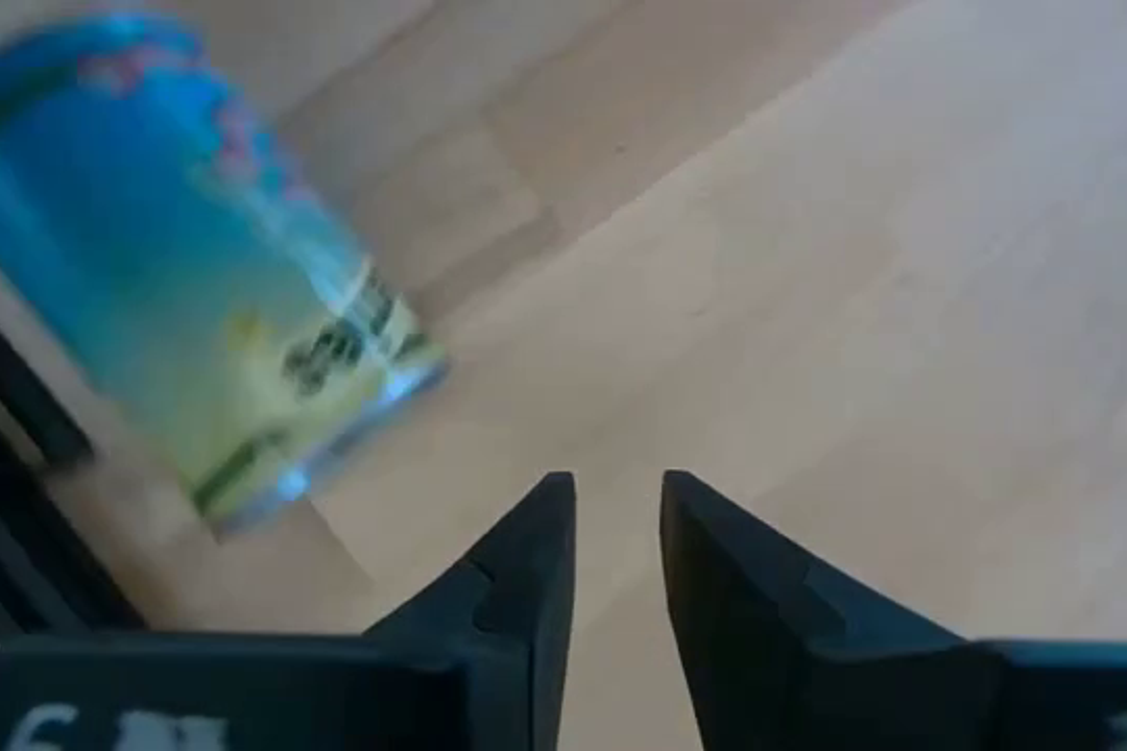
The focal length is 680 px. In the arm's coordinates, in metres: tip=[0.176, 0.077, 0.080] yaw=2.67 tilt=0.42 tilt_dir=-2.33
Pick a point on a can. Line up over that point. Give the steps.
Can: pixel (101, 159)
Spot straight below the gripper: (548, 463)
Error right in the image ≈ -0.094 m
Error up in the image ≈ 0.062 m
Image right, in the arm's axes = (cos(yaw), sin(yaw)) = (cos(2.67), sin(2.67)) = (-0.891, 0.454)
Image up, in the arm's axes = (-sin(yaw), cos(yaw)) = (-0.454, -0.891)
Move = error right × image right + error up × image up = -0.094 × (-0.891, 0.454) + 0.062 × (-0.454, -0.891) = (0.056, -0.098) m
New position = tip + move = (0.176, 0.077) + (0.056, -0.098) = (0.232, -0.021) m
Length of the move = √(0.056² + (-0.098)²) = 0.113 m
Lined up already (within 0.02 m)? 0.113 ≥ 0.02, so no
